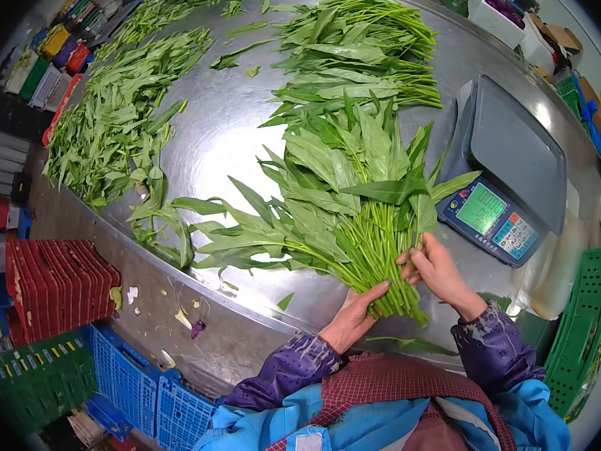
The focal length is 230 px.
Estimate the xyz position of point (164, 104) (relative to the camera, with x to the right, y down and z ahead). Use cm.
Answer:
(-37.0, -33.0, 49.0)

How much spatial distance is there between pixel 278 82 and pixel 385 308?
51.6 cm

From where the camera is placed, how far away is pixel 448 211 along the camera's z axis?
38.2 cm

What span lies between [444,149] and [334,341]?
1.467ft

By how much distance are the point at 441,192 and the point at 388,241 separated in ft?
0.45

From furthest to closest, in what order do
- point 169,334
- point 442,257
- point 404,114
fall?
point 169,334 > point 404,114 > point 442,257

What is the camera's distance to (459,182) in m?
0.34

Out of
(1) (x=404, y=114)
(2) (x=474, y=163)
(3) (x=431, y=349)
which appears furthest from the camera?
(1) (x=404, y=114)

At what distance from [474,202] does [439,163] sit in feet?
0.37

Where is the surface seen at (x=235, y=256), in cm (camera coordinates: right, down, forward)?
(-12.5, 6.0, 43.4)

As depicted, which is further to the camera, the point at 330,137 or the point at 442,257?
the point at 330,137

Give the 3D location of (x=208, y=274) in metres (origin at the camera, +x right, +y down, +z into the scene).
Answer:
(-0.188, 0.099, 0.439)

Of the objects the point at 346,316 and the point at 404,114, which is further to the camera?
the point at 404,114

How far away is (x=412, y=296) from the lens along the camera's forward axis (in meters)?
0.34

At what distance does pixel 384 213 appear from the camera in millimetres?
363

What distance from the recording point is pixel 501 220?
0.34m

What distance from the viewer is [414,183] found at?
340mm

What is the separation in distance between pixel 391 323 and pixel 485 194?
1.067 ft

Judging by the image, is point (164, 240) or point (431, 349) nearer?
point (431, 349)

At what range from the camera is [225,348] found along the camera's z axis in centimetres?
117.6

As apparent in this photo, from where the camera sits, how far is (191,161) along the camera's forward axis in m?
0.47

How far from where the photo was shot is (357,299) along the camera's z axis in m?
0.34

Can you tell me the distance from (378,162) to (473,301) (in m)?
0.26
